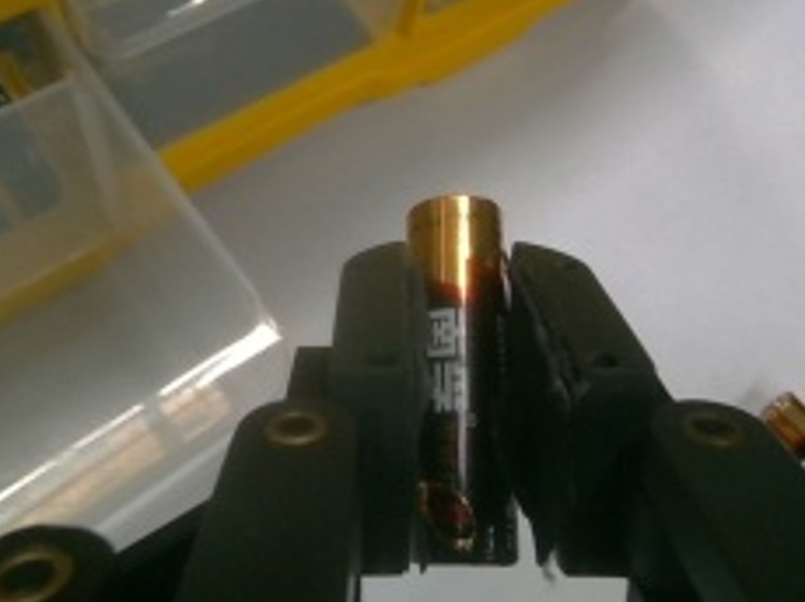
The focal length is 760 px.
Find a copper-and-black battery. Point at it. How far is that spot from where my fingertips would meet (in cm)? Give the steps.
Where the fingertips would meet: pixel (454, 306), depth ≈ 11.2 cm
Copper-and-black battery: pixel (453, 236), depth ≈ 10.2 cm
Ahead = object depth − fingertip depth = 10.2 − 11.2 = -1.0 cm
Right of the fingertips ≈ -0.1 cm
Down from the fingertips ≈ -1.0 cm
Total distance = √(ahead² + right² + down²) = √((-1.0)² + (-0.1)² + (-1.0)²) = 1.4 cm
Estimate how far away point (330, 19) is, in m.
0.244
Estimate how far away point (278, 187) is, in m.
0.269
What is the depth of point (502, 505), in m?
0.087
